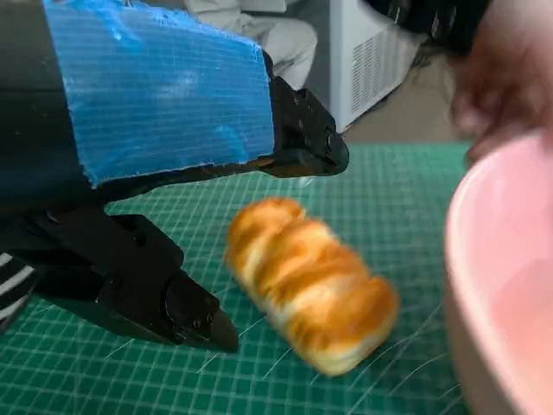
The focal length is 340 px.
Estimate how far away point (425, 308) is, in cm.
20.1
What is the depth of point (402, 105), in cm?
170.4
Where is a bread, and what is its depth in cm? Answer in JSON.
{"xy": [309, 282], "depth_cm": 16.0}
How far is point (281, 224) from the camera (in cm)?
18.9
